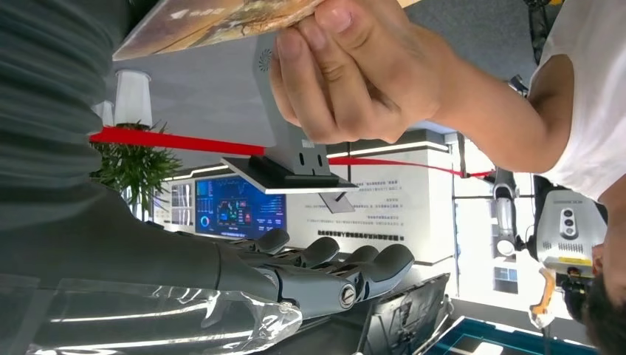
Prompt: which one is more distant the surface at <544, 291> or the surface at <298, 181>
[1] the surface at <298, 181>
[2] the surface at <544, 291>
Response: 2

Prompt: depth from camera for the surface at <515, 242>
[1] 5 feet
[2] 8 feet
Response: 1

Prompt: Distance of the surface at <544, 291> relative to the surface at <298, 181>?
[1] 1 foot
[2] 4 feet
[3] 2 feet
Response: 2

